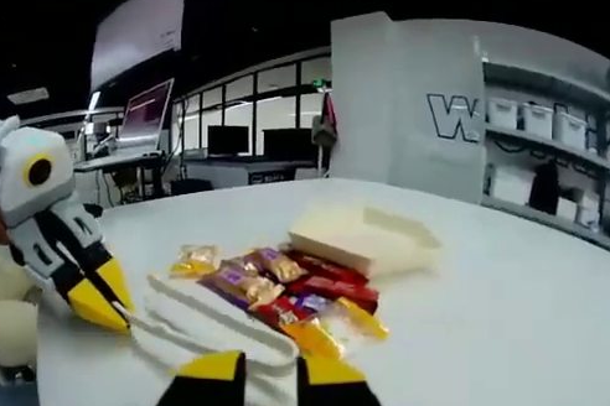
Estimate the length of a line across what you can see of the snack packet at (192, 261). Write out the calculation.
Actual span ≈ 4.5 cm
Opposite edges: (176, 261), (215, 261)
Span in pixels = 215 − 176 = 39 px
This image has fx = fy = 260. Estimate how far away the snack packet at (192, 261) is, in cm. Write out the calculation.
Depth = focal length × actual span ÷ span in pixels = 260 × 4.5 ÷ 39 = 30.0 cm
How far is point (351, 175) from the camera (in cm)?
264.3
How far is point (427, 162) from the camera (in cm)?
95.4
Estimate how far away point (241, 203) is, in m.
0.63
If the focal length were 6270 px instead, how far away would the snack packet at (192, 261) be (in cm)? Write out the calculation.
Depth = focal length × actual span ÷ span in pixels = 6270 × 4.5 ÷ 39 = 723.5 cm
